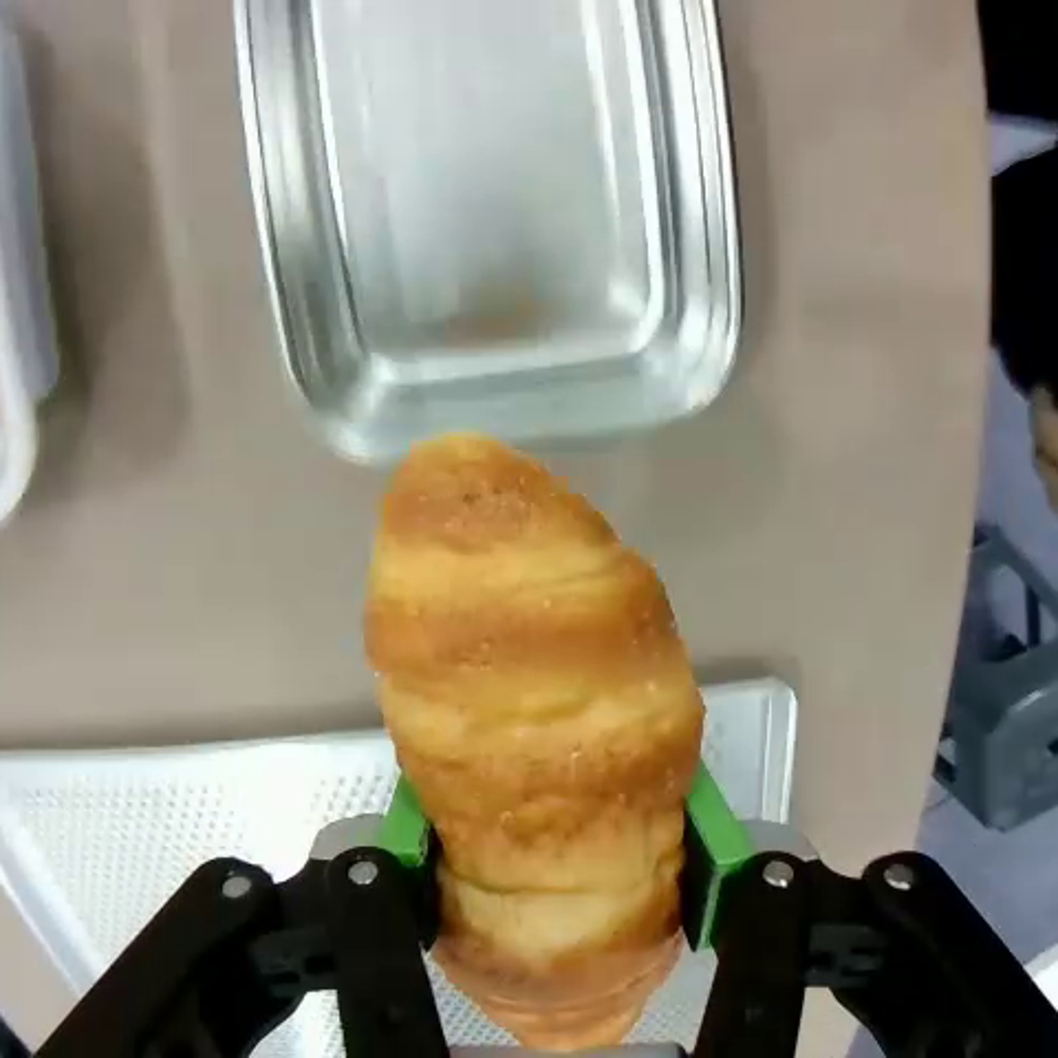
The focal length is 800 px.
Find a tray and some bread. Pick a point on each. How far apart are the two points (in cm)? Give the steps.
Tray: at (494, 192), depth ~ 24.7 cm
Bread: at (538, 693), depth ~ 10.3 cm
Offset across the image ~ 13.7 cm
Depth offset = 24.7 - 10.3 = 14.4 cm
Distance = sqrt(offset across the image**2 + depth offset**2) = sqrt(13.7**2 + 14.4**2) = 19.9 cm
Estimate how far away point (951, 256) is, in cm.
26.3
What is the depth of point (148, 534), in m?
0.280
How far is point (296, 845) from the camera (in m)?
0.341
